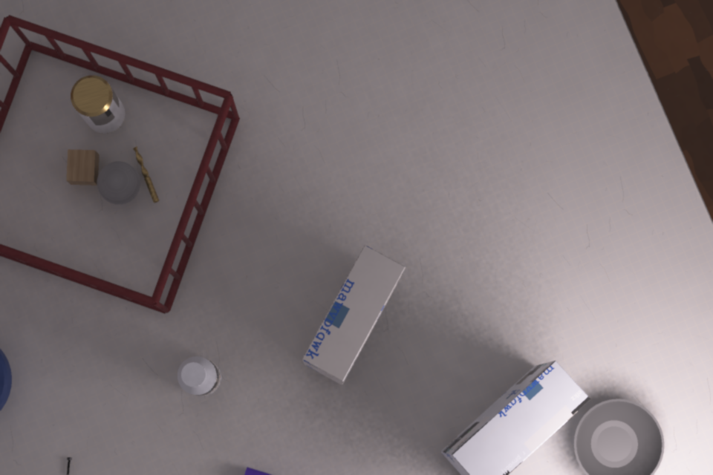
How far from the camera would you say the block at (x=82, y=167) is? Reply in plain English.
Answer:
About 2.18 metres.
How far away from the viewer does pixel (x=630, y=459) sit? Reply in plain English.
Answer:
2.18 metres from the camera.
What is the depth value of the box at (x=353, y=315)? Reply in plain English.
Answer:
Somewhere near 1.98 metres.
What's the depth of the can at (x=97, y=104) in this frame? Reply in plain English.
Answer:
Somewhere near 2.09 metres.
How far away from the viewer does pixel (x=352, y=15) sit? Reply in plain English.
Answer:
Roughly 2.24 metres.
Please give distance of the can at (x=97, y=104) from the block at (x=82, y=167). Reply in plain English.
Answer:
Roughly 0.12 metres.
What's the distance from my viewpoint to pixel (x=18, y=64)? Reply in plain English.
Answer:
I'd say 2.22 metres.
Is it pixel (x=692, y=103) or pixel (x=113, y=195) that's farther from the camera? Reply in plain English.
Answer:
Pixel (x=692, y=103), I'd say.
